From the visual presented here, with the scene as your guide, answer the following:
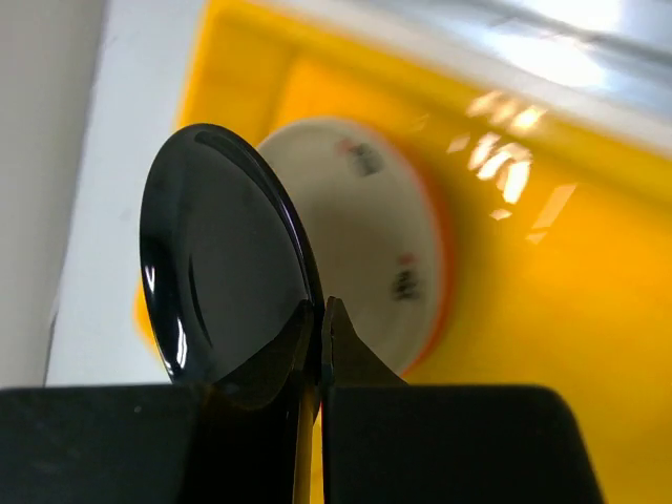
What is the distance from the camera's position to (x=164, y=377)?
1.407 feet

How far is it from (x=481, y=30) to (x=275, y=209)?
15.2cm

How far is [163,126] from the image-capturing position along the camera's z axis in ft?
1.285

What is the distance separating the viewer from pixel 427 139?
0.231 meters

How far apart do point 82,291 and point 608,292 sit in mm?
578

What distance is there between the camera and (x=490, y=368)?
0.719ft

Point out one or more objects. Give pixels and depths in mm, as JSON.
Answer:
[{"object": "bin", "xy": [546, 316], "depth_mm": 201}, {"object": "cream plate", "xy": [373, 247], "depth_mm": 223}, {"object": "black plate", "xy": [226, 264], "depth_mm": 181}]

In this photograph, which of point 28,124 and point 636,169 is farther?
point 28,124

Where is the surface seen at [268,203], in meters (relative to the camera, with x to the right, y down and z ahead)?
(-0.025, -0.019, 0.149)

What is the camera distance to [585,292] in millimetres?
190

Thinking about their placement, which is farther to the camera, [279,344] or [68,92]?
[68,92]

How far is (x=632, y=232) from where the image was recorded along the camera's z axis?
177mm

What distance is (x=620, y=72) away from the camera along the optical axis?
17.7cm

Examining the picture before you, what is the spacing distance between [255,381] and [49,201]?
581mm

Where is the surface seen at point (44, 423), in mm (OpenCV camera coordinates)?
(-23, 13, 32)

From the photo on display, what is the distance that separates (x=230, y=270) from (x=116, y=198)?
13.89 inches

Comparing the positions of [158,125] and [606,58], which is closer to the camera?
[606,58]

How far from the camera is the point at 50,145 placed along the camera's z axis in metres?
0.493
